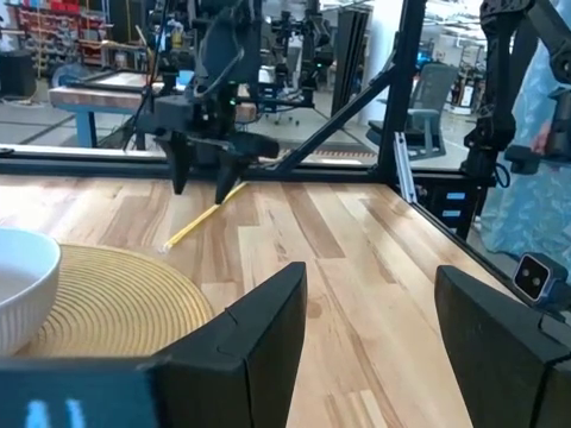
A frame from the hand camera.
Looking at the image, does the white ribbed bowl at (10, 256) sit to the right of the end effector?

Nope.

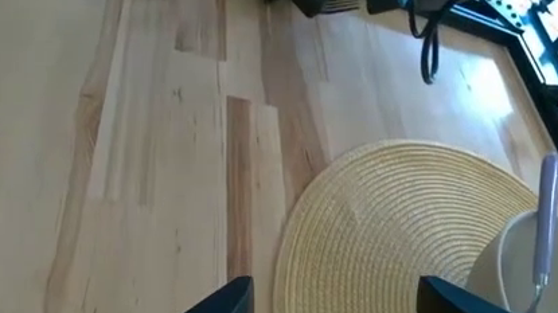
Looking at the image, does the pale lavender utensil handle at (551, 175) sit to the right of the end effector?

Yep.

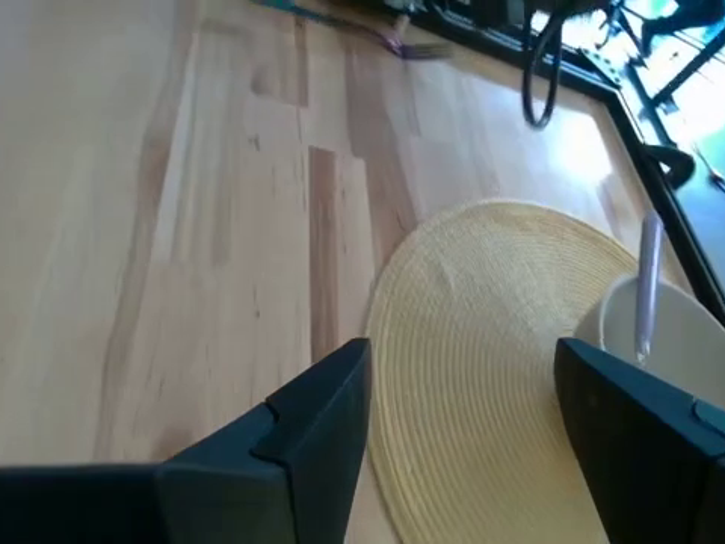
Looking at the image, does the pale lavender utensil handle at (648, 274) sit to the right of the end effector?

Yep.

